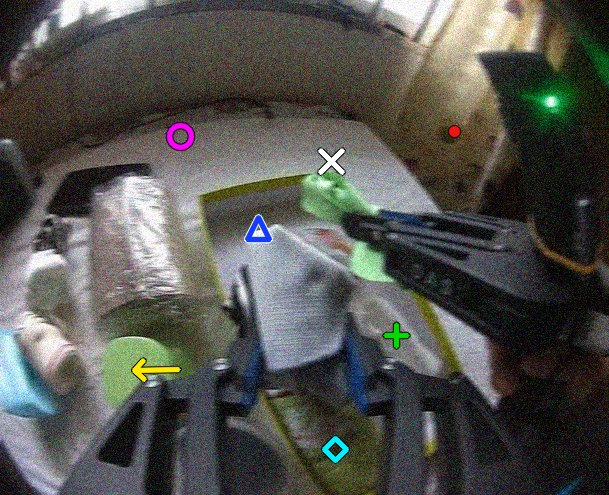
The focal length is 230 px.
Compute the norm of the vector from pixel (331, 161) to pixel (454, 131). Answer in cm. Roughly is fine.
39 cm.
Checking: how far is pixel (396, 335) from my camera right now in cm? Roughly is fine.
17 cm.
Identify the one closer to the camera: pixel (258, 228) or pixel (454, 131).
Pixel (258, 228).
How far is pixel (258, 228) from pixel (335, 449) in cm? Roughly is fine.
20 cm.
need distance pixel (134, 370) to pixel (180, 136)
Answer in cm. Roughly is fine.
32 cm.
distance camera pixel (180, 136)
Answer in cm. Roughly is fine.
28 cm.
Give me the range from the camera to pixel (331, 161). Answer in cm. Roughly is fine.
31 cm.
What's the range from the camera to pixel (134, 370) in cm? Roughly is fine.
9 cm.
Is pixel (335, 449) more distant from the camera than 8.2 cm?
Yep.
